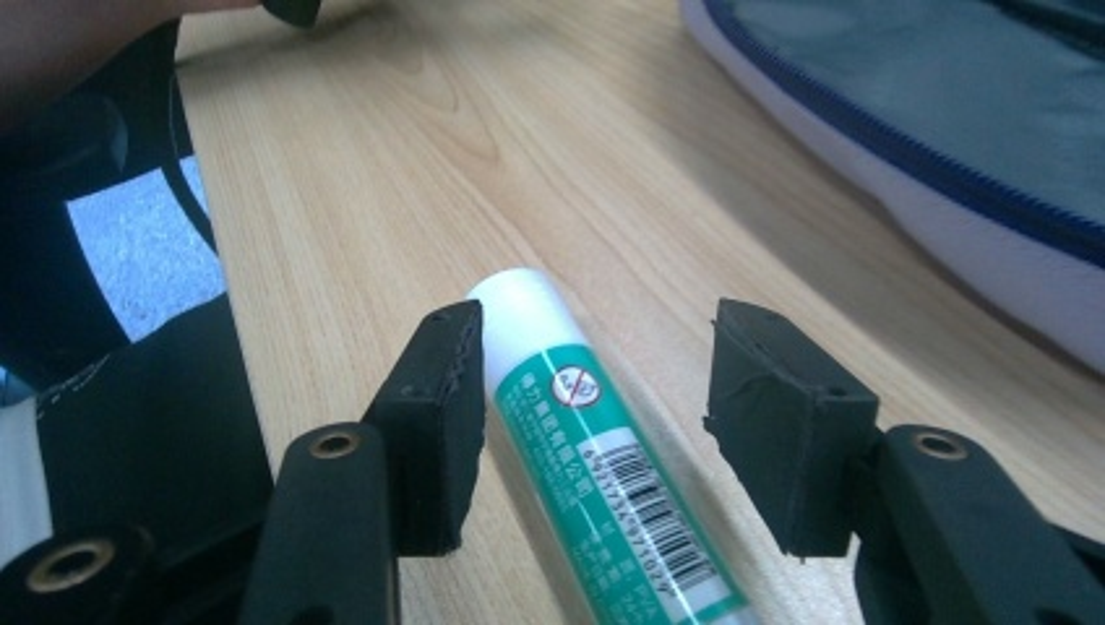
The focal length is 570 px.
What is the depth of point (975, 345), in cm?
13.0
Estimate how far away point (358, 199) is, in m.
0.199
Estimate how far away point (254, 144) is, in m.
0.232
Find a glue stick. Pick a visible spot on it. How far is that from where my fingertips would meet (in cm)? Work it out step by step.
Where the fingertips would meet: pixel (596, 345), depth ≈ 11.2 cm
Glue stick: pixel (655, 576), depth ≈ 8.9 cm
Ahead = object depth - fingertip depth = 8.9 - 11.2 = -2.3 cm
Right of the fingertips ≈ 0.8 cm
Down from the fingertips ≈ 3.5 cm
Total distance = sqrt(ahead^2 + right^2 + down^2) = sqrt((-2.3)^2 + 0.8^2 + 3.5^2) = 4.3 cm
